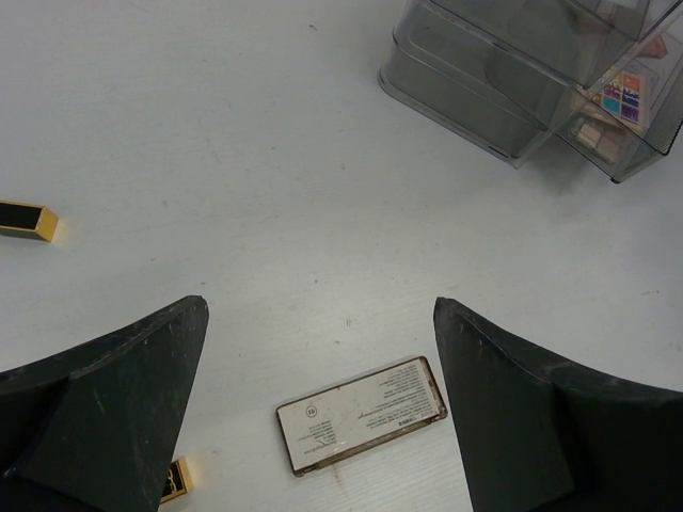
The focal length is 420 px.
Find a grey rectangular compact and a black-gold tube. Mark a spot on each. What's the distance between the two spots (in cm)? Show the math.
Grey rectangular compact: pixel (362, 414), depth ≈ 33.4 cm
Black-gold tube: pixel (27, 221), depth ≈ 32.4 cm
Difference in the image plane ≈ 30.4 cm
Depth difference = 33.4 - 32.4 = 1.0 cm
Distance = √(difference in the image plane² + depth difference²) = √(30.4² + 1.0²) = 30.4 cm
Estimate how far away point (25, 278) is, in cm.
33.1
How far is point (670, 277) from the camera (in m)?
0.42
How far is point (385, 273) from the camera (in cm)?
37.7
